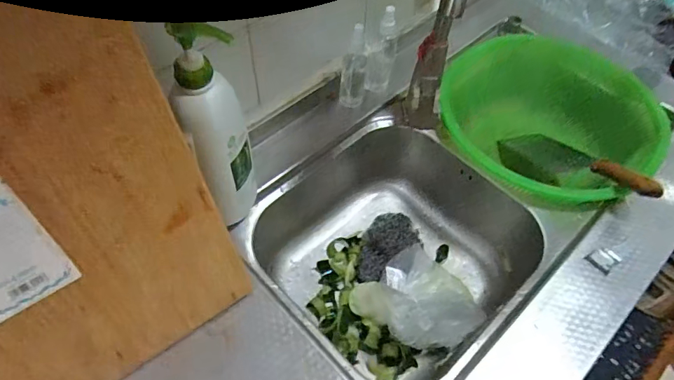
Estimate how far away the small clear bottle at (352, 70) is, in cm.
71.8
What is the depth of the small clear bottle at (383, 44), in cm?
73.9
